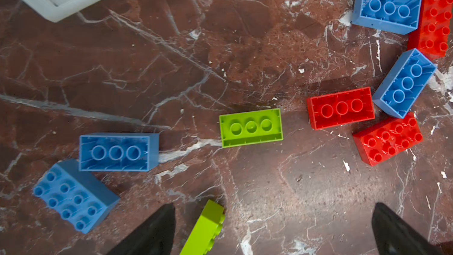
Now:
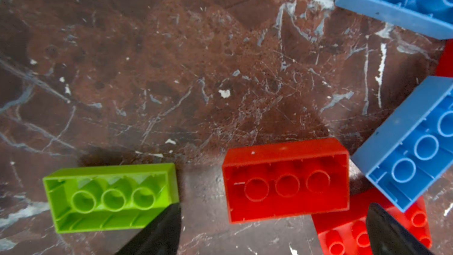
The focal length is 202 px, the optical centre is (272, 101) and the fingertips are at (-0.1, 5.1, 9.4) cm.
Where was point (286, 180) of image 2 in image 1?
[340, 105]
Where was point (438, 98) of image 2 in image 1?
[407, 58]
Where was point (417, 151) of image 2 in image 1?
[403, 85]
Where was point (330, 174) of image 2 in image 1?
[362, 100]
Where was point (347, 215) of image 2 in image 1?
[375, 126]
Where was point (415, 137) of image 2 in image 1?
[401, 79]
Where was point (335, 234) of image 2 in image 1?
[370, 136]
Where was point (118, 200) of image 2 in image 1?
[253, 127]
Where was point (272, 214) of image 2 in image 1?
[336, 123]
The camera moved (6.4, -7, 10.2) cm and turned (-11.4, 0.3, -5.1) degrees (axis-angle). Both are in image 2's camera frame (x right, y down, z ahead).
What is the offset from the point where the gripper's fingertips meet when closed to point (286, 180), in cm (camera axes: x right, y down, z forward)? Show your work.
Match in image 1: (340, 105)
Lens distortion: small
Corrected for the turn = (340, 105) rotated by (11.4, -0.3, 5.1) degrees = (341, 71)
Parallax in y = 71 - 180 = -109 px
Pixels from centre = 71 - 101 = -30 px
Depth = (focal length * move down - pixels from centre * move ahead) / parallax = (202 * (-7) - (-30) * 10.2) / (-109) = (-1414 - (-306)) / (-109) = -1108 / (-109) = 10.2 cm
Right of the camera ≈ 0.7 cm
Down from the camera ≈ 3.7 cm
Offset = (right, down, depth) - fingertips = (0.7, 3.7, 10.2) - (-0.1, 5.1, 9.4) = (0.8, -1.4, 0.8) cm
Would closing now pinch that exact spot? maybe
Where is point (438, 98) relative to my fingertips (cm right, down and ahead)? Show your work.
Match in image 1: (407, 58)
Lens distortion: small
Corrected for the turn = (407, 58) rotated by (11.4, -0.3, 5.1) degrees = (419, 27)
Parallax in y = 27 - 98 = -71 px
Pixels from centre = 27 - 101 = -74 px
Depth = (focal length * move down - pixels from centre * move ahead) / parallax = (202 * (-7) - (-74) * 10.2) / (-71) = (-1414 - (-754.8)) / (-71) = -659.2 / (-71) = 9.3 cm
Right of the camera = (x - centre x) * depth / focal length = (438 - 272) * 9.3 / 202 = 7.6 cm
Down from the camera = (y - centre y) * depth / focal length = (98 - 101) * 9.3 / 202 = -0.1 cm
Offset = (right, down, depth) - fingertips = (7.6, -0.1, 9.3) - (-0.1, 5.1, 9.4) = (7.7, -5.2, -0.1) cm
Would closing now pinch that exact spot? no
